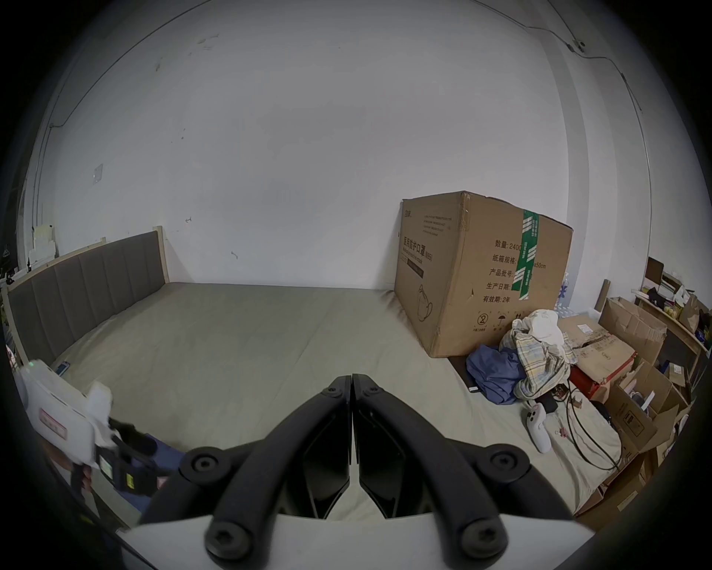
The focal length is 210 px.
Would you say point (481, 144) sits under 200 centimetres away from the camera? (Y/N)

Y

How far is point (507, 346) from where the picture was taken? A rough figure will do. Don't use digits.

fifty-one centimetres

For this image, determine the depth of point (393, 344). A rough figure will do. Don't use digits.

sixty-eight centimetres

Say the depth of point (307, 251). A rough figure will do. Don't use digits.

one hundred ten centimetres

what depth is point (323, 413) at
A rough figure will do. Don't use digits.

seven centimetres

